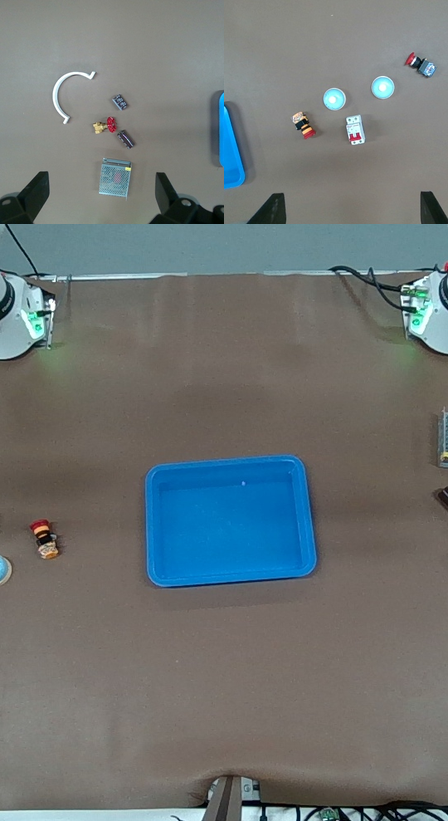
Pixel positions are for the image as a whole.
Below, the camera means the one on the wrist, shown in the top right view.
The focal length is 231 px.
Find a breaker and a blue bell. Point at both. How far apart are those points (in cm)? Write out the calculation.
Breaker: at (355, 129), depth ≈ 61.4 cm
Blue bell: at (333, 98), depth ≈ 63.8 cm
Offset in the image plane ≈ 10.5 cm
Depth offset = 63.8 - 61.4 = 2.4 cm
Total distance = √(offset in the image plane² + depth offset²) = √(10.5² + 2.4²) = 10.8 cm
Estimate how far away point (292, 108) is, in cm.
68.4
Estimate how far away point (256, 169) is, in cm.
71.4
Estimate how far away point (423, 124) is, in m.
0.663
